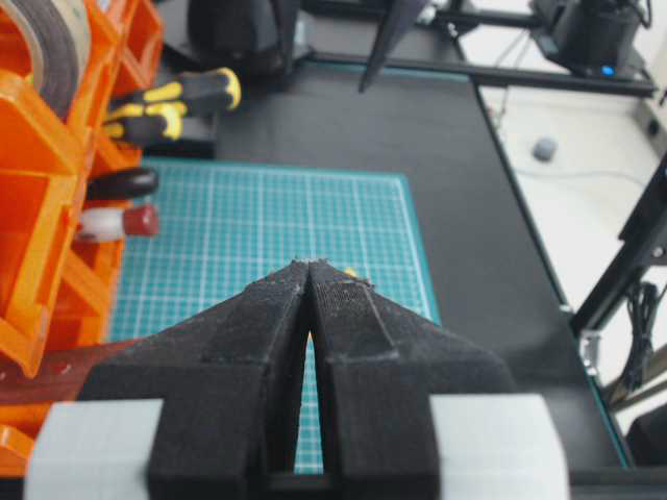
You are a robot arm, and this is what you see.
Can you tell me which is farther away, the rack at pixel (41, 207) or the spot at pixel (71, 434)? The farther one is the rack at pixel (41, 207).
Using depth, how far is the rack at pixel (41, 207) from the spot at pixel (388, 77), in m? Roughly 0.653 m.
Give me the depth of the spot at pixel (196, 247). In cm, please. The depth is 61.1 cm.
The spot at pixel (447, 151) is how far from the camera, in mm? Approximately 777 mm.
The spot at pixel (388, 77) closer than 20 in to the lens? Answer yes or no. no
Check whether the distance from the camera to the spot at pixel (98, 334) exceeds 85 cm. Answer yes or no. no
